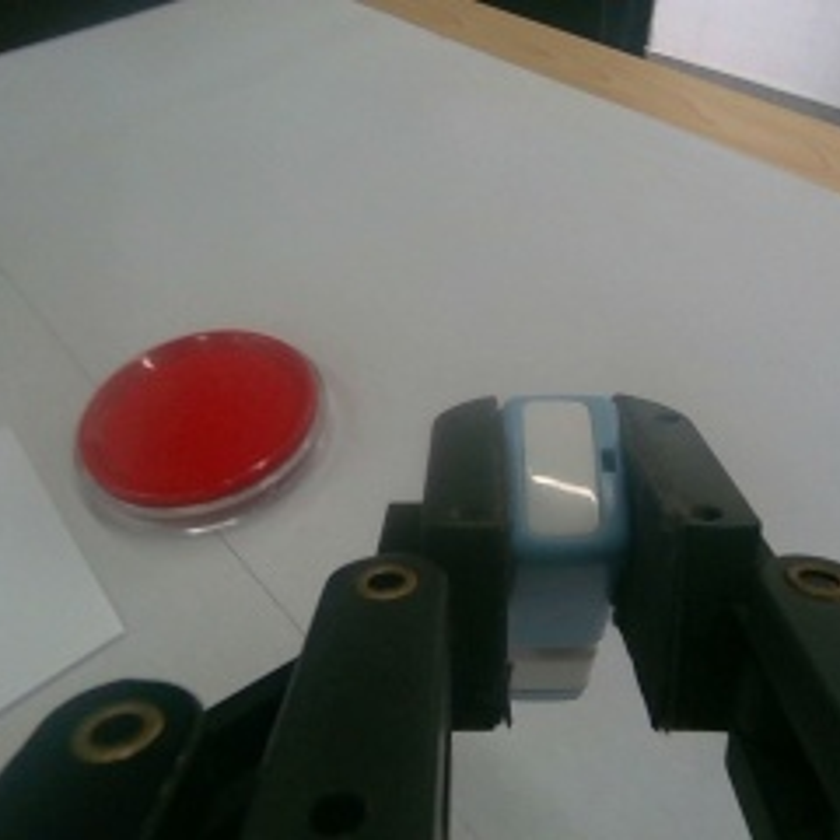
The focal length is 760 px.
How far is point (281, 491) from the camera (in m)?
0.240
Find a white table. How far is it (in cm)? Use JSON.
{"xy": [729, 246], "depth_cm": 32.0}
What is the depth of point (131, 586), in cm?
21.8
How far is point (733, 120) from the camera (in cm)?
43.6
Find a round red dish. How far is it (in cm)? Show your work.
Position in the image: (201, 421)
Edge pixels: (78, 425), (316, 425)
Apparent span = 316 - 78 = 238 px
Real span ~ 7.7 cm
Depth = focal length * real span / apparent span = 760 * 7.7 / 238 = 24.6 cm
